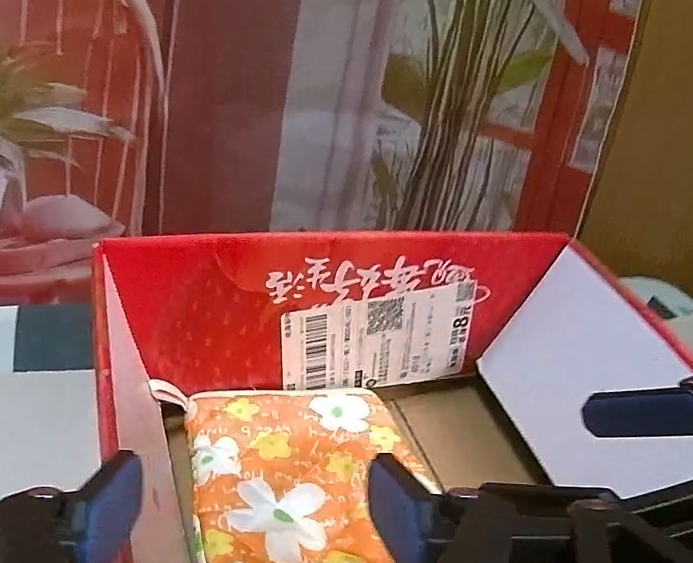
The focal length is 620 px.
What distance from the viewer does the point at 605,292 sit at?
0.375 m

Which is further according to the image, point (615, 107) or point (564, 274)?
point (615, 107)

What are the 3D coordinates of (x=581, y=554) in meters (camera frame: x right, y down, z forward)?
(0.038, 0.041, 0.083)

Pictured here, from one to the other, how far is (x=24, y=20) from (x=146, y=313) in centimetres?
30.6

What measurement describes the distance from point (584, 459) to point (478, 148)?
39.6 cm

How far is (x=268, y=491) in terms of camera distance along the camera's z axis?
30.7 centimetres

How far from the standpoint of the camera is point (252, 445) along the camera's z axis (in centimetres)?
33.3

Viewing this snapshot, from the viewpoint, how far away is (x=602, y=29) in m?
0.615

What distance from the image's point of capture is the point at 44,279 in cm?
57.1

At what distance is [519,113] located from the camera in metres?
0.645

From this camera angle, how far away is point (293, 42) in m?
0.529

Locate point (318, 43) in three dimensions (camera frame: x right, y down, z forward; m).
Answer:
(-0.021, -0.219, 0.539)

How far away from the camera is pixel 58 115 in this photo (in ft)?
1.611

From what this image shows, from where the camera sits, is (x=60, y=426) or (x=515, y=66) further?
(x=515, y=66)

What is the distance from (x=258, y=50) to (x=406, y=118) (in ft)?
0.554

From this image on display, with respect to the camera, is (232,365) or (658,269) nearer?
(232,365)

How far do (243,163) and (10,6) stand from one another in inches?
10.46

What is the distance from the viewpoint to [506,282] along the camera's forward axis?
0.409 meters

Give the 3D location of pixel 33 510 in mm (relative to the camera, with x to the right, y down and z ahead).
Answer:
(-51, 38, 88)

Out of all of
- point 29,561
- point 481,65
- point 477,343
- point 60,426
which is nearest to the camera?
point 29,561

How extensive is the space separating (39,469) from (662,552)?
33.7cm

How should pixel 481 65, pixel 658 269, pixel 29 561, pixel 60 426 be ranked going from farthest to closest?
pixel 658 269 > pixel 481 65 > pixel 60 426 > pixel 29 561

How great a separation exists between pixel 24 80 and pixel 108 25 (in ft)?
0.289
